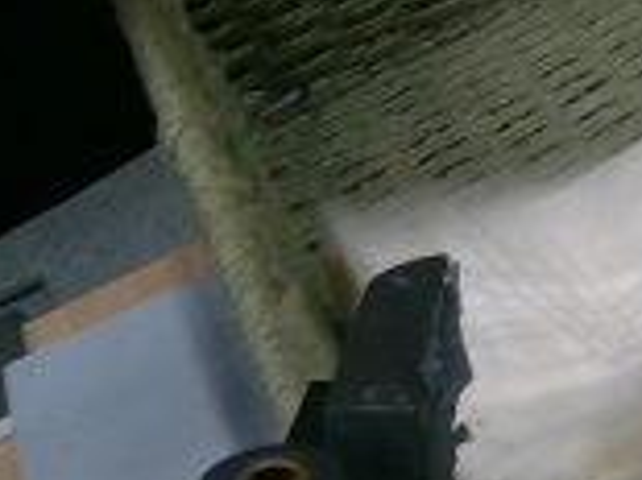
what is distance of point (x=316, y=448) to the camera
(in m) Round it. 0.08 m or so.
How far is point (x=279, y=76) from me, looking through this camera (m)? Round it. I'd estimate 0.33 m.
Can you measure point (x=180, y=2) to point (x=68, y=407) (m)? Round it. It comes to 0.13 m.
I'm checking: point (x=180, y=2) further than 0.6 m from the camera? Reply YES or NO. NO
